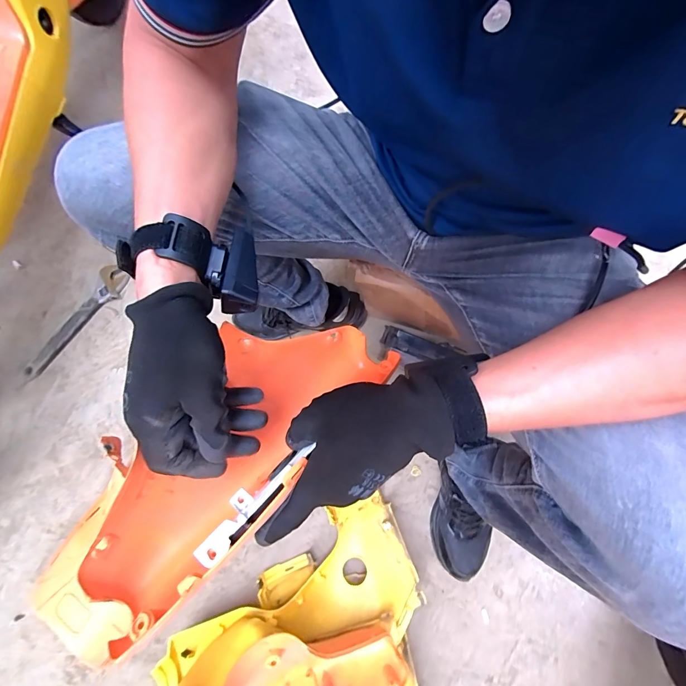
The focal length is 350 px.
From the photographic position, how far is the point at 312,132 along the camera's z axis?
1.220ft

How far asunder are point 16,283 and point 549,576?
1.28 meters

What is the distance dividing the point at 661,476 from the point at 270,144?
416 mm

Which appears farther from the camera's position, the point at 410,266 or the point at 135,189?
the point at 410,266

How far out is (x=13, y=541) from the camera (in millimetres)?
667

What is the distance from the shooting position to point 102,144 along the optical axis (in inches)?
12.79

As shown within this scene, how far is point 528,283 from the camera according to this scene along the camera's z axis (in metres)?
0.33

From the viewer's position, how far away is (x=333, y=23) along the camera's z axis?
0.705 feet

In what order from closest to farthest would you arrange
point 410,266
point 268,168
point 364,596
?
point 268,168 < point 410,266 < point 364,596

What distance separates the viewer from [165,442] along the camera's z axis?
24.5 cm

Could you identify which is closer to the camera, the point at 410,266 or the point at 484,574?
the point at 410,266

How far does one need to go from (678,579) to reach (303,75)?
112.2 cm

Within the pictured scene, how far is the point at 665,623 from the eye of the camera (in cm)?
20.0

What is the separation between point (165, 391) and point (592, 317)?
0.29m

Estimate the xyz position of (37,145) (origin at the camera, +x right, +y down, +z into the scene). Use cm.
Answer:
(-60.3, -38.9, 68.0)

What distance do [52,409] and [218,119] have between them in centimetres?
75.3

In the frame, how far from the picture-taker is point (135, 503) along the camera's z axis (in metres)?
0.28

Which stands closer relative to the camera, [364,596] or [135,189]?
[135,189]

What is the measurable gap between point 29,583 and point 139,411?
0.72 meters

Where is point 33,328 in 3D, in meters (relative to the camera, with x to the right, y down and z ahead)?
(-0.697, -0.033, 0.778)

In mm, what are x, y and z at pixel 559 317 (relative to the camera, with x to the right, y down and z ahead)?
(189, -22, 301)

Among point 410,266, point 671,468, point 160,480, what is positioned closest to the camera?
point 671,468

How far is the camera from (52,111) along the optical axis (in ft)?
2.32
